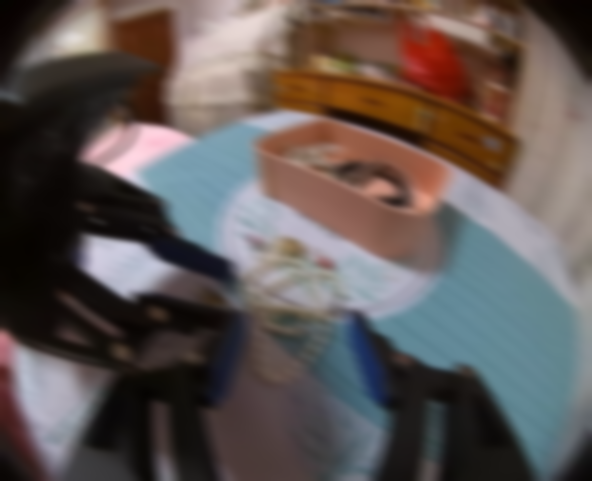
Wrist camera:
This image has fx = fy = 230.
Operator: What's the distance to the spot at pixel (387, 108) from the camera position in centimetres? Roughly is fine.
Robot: That's 72 centimeters.
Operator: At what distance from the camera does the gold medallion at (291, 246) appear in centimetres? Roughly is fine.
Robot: Estimated at 17 centimeters.
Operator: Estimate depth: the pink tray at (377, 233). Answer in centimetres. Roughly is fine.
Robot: It's about 15 centimeters away.
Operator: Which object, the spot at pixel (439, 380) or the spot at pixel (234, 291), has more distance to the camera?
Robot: The spot at pixel (234, 291) is deeper.
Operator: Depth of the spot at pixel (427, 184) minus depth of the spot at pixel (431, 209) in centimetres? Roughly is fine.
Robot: The spot at pixel (427, 184) is farther by 8 centimeters.
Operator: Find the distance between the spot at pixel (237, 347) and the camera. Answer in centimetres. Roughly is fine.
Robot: Approximately 10 centimeters.
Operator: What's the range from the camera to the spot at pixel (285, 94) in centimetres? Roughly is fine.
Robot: Approximately 98 centimeters.
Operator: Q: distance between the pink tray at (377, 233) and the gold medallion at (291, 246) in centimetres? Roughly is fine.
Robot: Best guess: 6 centimeters.
